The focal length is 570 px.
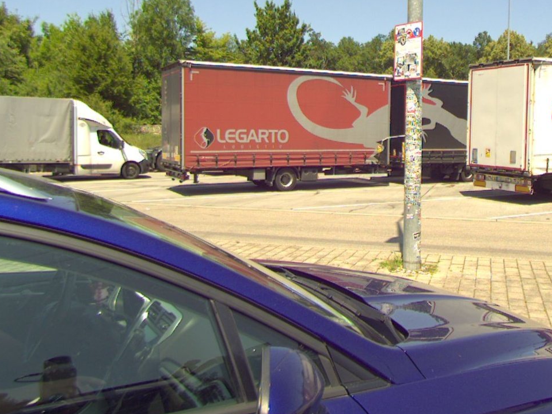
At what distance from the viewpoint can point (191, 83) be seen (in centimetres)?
1755

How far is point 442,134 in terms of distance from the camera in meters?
21.5

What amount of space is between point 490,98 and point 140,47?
32.1 metres

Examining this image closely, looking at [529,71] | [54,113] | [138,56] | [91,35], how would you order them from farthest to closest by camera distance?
[138,56] → [91,35] → [54,113] → [529,71]

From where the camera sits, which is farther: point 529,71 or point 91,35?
point 91,35

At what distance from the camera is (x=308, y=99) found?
19196mm

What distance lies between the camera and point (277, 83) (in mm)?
18678

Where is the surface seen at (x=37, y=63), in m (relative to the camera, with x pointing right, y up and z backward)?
(-18.01, 10.60, -44.74)

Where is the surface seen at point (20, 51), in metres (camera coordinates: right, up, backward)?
(-19.72, 11.72, -45.78)

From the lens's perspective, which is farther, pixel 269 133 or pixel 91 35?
pixel 91 35

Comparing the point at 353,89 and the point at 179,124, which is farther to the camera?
the point at 353,89

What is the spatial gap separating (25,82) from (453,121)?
29514mm

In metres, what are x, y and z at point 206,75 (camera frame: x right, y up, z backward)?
(-2.12, 3.94, -17.70)

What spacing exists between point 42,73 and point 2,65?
2440 mm

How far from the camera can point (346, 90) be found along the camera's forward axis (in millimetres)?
19770

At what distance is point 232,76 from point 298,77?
7.71 ft

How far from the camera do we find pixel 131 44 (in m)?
45.2

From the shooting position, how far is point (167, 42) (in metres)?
41.0

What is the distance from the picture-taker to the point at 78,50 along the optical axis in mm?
37460

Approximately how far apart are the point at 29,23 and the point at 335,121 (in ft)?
124

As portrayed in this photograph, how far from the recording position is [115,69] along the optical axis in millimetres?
38280

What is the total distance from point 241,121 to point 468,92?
725 centimetres

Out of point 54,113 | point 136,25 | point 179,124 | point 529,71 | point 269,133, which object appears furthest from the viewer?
point 136,25
